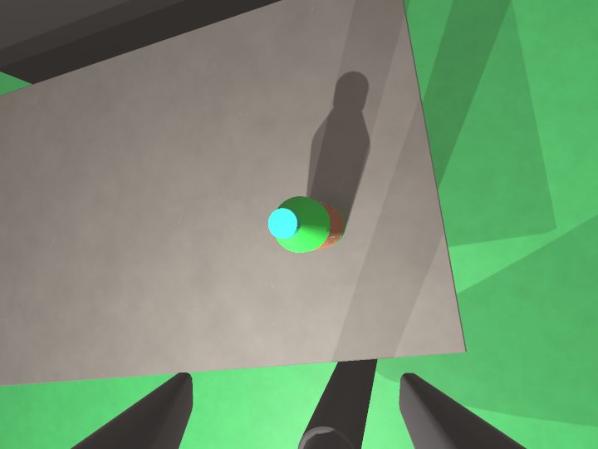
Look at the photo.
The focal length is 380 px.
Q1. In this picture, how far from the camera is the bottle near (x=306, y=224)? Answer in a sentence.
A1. The bottle near (x=306, y=224) sits 39 cm from the camera.

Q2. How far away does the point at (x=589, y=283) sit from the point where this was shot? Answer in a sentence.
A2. The point at (x=589, y=283) has a depth from the camera of 107 cm.

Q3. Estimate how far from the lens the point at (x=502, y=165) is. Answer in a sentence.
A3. Along the camera's viewing axis, the point at (x=502, y=165) is 114 cm out.

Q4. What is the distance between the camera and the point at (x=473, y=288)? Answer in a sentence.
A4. Judging by eye, the point at (x=473, y=288) is 115 cm from the camera.

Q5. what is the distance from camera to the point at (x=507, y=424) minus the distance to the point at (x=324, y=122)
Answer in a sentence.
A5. Behind the point at (x=324, y=122), at a greater camera distance, sits the point at (x=507, y=424), by 55 cm.

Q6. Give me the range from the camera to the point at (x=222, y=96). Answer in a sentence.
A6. The camera sees the point at (x=222, y=96) at a depth of 62 cm.

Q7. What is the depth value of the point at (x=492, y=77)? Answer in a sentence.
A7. In camera coordinates, the point at (x=492, y=77) has a depth of 115 cm.

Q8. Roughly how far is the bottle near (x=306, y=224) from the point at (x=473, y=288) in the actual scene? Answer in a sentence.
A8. The straight-line distance between the bottle near (x=306, y=224) and the point at (x=473, y=288) is 95 cm.

